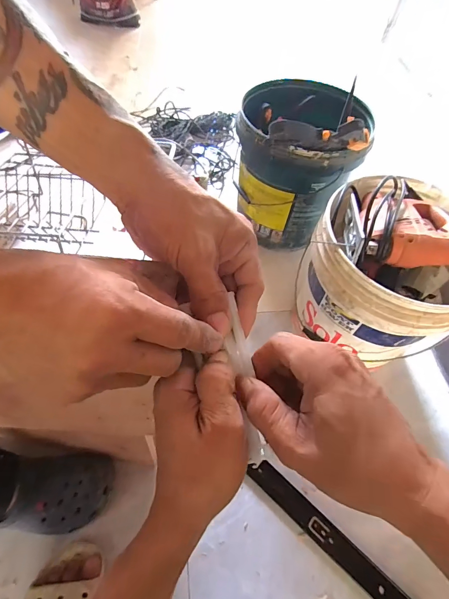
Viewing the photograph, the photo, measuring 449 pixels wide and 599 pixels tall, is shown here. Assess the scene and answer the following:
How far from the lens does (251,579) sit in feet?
1.769

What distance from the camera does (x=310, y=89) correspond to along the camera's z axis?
0.794 meters

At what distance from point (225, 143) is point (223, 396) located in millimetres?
1134

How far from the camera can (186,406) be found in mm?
209

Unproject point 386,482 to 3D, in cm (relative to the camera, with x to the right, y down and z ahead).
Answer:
(8.1, 9.1, 16.5)

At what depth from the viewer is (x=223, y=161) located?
43.94 inches

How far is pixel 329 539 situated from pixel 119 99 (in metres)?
1.543

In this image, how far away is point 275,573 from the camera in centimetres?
54.6

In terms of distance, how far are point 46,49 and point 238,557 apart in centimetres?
69.3

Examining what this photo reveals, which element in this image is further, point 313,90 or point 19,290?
point 313,90

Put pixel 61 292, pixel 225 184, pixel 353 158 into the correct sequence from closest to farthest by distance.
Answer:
pixel 61 292 → pixel 353 158 → pixel 225 184

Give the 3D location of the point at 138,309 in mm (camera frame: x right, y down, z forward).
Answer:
(-45, 5, 174)

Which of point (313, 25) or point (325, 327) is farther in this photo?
point (313, 25)

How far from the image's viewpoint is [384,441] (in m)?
0.171

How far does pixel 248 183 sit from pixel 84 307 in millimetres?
700

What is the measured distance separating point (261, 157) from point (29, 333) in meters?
0.642

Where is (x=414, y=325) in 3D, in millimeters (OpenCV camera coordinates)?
(288, 40, 502)

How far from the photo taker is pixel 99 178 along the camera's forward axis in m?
0.235

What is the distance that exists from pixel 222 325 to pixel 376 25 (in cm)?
221.2

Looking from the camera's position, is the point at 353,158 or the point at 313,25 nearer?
the point at 353,158

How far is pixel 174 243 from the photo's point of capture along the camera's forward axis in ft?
0.724

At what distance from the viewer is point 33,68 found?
7.89 inches

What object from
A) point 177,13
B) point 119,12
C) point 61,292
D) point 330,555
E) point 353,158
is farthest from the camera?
point 177,13
